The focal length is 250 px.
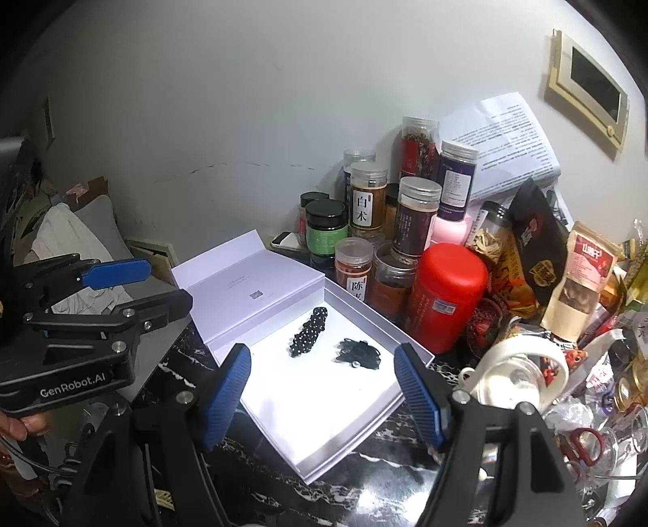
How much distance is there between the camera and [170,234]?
77.2cm

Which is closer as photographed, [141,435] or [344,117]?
[141,435]

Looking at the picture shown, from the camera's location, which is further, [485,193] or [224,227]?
[224,227]

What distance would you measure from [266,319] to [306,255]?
191 millimetres

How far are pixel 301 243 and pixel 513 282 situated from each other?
41.2 cm

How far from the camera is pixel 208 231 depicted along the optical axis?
692 mm

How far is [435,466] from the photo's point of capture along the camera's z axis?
0.226m

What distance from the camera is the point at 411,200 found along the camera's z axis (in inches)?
11.79

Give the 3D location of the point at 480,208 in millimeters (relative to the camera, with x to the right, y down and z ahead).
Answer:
(238, -108, 307)

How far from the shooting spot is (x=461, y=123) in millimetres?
304

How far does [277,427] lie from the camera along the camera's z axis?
0.923 ft

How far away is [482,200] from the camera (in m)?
0.335

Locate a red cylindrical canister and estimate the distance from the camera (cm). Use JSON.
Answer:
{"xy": [446, 296], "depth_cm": 28.0}

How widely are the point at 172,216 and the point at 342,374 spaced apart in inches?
29.03

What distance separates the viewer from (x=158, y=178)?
0.631m

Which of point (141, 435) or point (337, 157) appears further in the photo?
point (337, 157)

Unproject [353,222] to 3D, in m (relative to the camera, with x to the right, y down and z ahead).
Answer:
(0.053, -0.098, 0.409)

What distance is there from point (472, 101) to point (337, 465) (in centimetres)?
58.4
